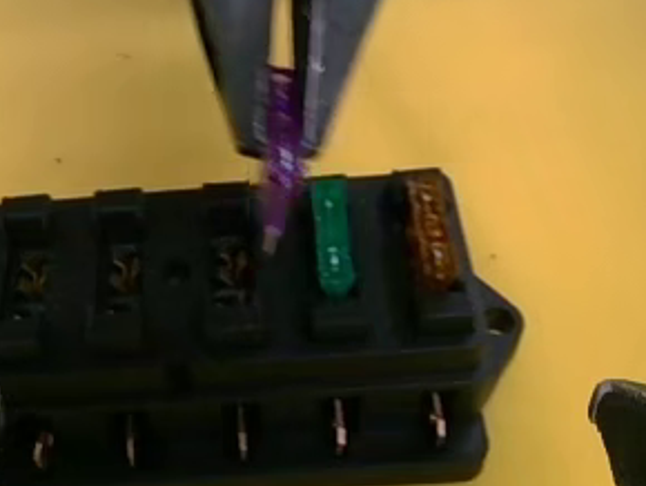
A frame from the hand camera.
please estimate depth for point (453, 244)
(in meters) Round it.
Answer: About 0.14m.
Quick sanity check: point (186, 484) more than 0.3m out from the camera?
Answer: No.
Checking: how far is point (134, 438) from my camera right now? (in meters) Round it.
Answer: About 0.14m.
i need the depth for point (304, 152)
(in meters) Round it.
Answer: About 0.12m.
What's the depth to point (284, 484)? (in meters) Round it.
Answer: About 0.14m.
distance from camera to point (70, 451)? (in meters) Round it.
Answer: About 0.14m.
